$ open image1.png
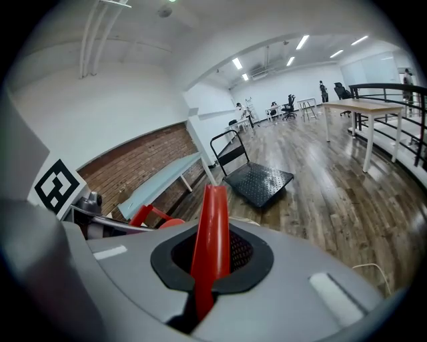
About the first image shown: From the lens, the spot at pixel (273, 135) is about 9 feet away.
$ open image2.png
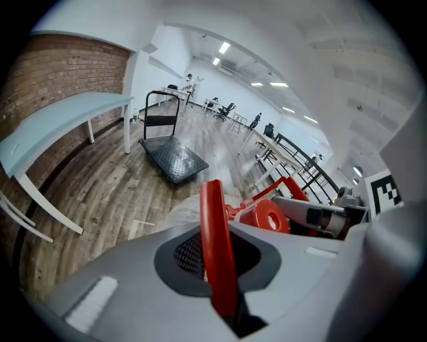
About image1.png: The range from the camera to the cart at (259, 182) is 4 feet.
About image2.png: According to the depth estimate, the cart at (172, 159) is 4 feet from the camera.
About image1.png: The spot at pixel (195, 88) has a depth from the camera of 9 feet.
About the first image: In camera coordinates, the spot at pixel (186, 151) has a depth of 7 feet.
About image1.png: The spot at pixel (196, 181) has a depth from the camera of 8 feet.
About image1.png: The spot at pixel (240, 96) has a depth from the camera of 18 feet.
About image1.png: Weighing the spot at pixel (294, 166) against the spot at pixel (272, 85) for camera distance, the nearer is the spot at pixel (294, 166).
